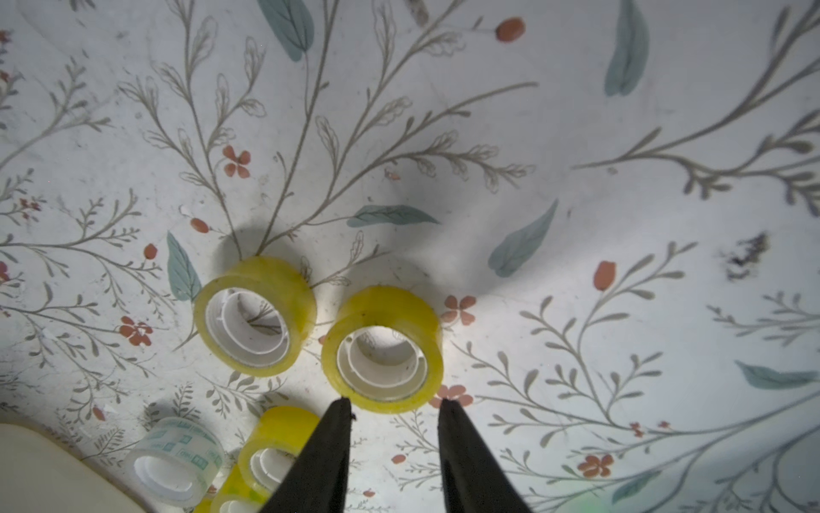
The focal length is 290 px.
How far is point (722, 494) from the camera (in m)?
0.137
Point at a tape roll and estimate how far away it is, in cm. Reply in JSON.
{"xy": [382, 364], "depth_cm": 13.4}
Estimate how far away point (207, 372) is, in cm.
15.4
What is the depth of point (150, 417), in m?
0.175
